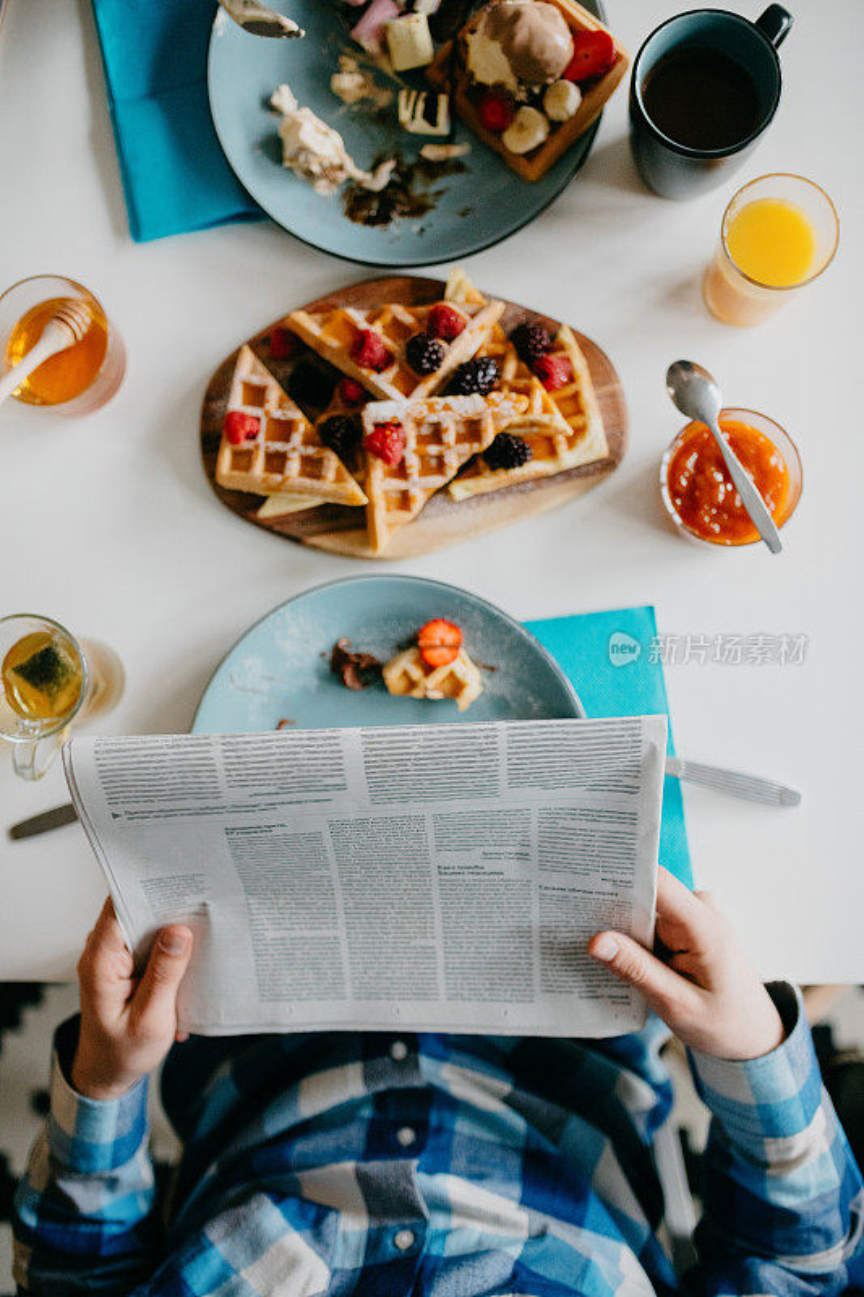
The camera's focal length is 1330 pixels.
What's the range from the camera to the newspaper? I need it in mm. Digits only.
780
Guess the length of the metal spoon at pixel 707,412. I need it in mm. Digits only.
134
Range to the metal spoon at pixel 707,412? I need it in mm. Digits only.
815
